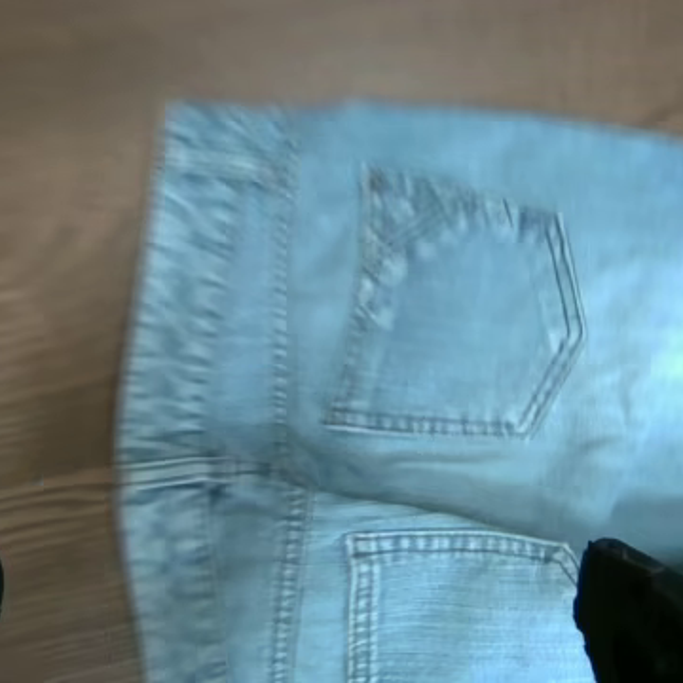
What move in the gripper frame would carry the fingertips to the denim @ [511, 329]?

right: 11.7 centimeters, then down: 6.4 centimeters, then forward: 22.4 centimeters

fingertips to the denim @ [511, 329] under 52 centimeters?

yes

